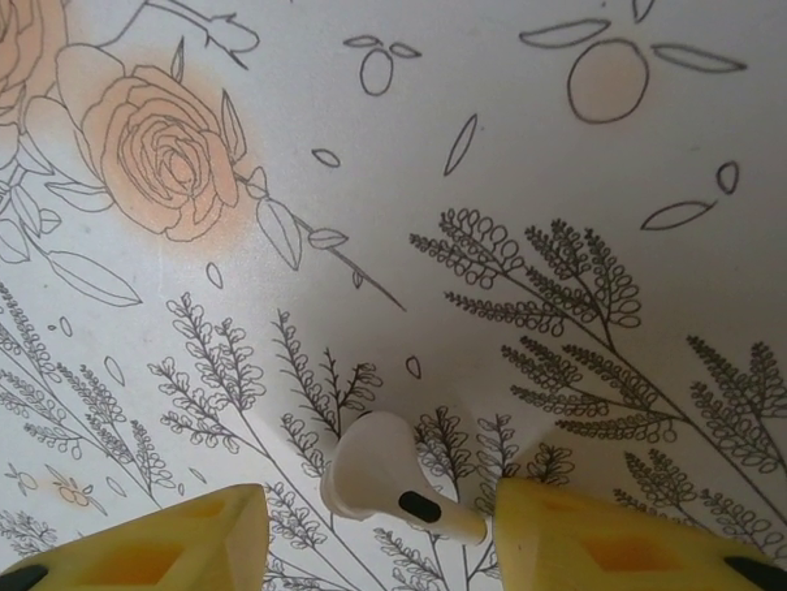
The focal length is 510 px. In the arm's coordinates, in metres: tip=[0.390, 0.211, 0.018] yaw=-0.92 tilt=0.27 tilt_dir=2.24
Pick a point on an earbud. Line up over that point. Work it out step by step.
Earbud: at (375, 475)
Going straight down, the gripper lands at: (388, 484)
Offset right in the picture ≈ 0.001 m
Offset up in the picture ≈ 0.014 m
Picture right, in the arm's axes = (cos(yaw), sin(yaw)) = (cos(-0.92), sin(-0.92)) = (0.606, -0.796)
Picture up, in the arm's axes = (-sin(yaw), cos(yaw)) = (0.796, 0.606)
Move = offset right × picture right + offset up × picture up = 0.001 × (0.606, -0.796) + 0.014 × (0.796, 0.606) = (0.012, 0.008) m
Goal = tip + move = (0.390, 0.211) + (0.012, 0.008) = (0.402, 0.219) m
Length of the move = √(0.012² + 0.008²) = 0.014 m
Lined up to begin with (within 0.02 m)? 0.014 < 0.02, so yes
